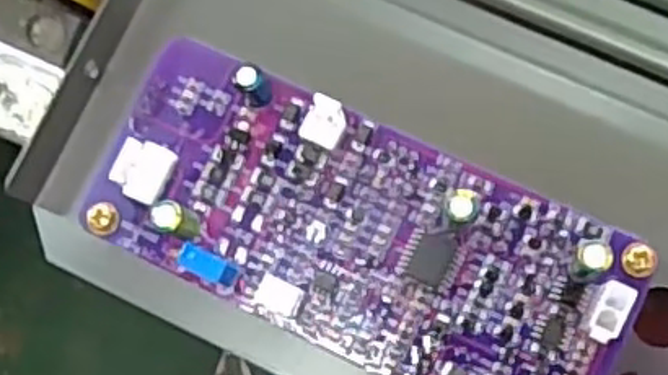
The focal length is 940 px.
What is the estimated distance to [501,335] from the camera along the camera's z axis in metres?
0.187

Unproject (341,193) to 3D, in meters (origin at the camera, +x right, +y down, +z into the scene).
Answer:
(0.002, 0.001, 0.197)

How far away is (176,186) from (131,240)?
0.59 inches

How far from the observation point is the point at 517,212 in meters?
0.191

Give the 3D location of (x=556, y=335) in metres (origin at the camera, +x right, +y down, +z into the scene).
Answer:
(0.044, 0.029, 0.186)

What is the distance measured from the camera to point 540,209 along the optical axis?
0.191m

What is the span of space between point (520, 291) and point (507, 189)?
0.021 m

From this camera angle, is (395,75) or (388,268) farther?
(395,75)

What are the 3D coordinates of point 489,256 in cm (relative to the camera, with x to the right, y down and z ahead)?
(3.2, 1.4, 19.0)

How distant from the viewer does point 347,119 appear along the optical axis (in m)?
0.200

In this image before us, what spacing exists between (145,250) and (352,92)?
0.234 ft

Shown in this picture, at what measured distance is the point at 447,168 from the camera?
0.641 ft

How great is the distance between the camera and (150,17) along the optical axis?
228mm

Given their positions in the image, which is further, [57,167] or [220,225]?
[57,167]

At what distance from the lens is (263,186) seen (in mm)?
199

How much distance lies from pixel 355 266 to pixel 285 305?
1.7cm

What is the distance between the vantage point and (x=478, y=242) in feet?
0.626

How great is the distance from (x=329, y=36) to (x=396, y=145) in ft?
0.169

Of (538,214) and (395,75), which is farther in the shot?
(395,75)

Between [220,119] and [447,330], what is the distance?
6.6cm

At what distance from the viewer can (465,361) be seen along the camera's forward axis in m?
0.186
